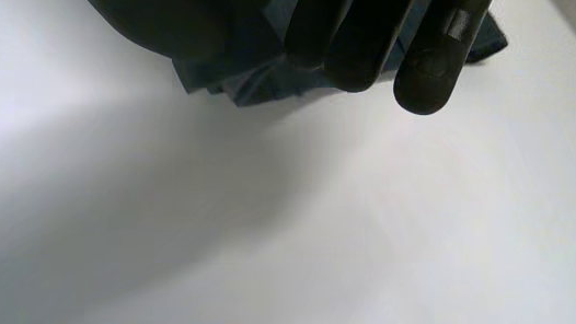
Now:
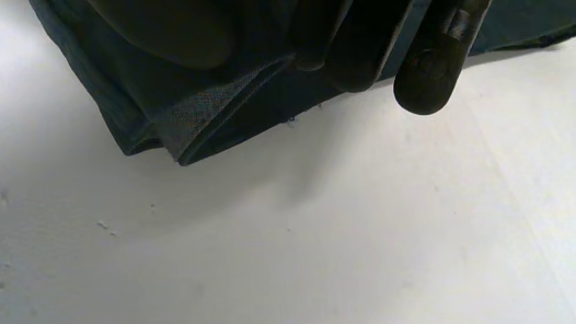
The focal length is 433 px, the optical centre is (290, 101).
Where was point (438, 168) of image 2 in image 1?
[304, 221]
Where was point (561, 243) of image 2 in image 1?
[436, 279]
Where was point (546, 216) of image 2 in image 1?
[421, 253]
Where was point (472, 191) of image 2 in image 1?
[341, 240]
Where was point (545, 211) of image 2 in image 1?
[420, 249]
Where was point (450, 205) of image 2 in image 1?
[317, 258]
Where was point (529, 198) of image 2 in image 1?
[403, 238]
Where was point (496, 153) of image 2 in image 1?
[368, 198]
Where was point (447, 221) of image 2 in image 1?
[313, 276]
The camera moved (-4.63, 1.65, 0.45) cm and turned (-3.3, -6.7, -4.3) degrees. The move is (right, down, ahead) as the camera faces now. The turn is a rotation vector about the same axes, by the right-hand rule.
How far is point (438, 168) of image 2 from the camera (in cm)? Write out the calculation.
In image 1: (304, 221)
Lens distortion: small
Without the rotation = (304, 221) rotated by (3.3, 6.7, 4.3) degrees = (346, 198)
Disparity in x = 346 − 438 = -92 px
Pixels from centre = 346 − 290 = 56 px
Depth = (focal length × move right − pixels from centre × move ahead) / disparity = (433 × (-4.63) − 56 × 0.45) / (-92) = (-2004.79 − 25.2) / (-92) = -2029.99 / (-92) = 22.1 cm
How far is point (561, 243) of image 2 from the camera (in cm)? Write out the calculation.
In image 1: (436, 279)
Lens distortion: small
Without the rotation = (436, 279) rotated by (3.3, 6.7, 4.3) degrees = (477, 270)
Disparity in x = 477 − 561 = -84 px
Pixels from centre = 477 − 290 = 187 px
Depth = (focal length × move right − pixels from centre × move ahead) / disparity = (433 × (-4.63) − 187 × 0.45) / (-84) = (-2004.79 − 84.15) / (-84) = -2088.94 / (-84) = 24.9 cm
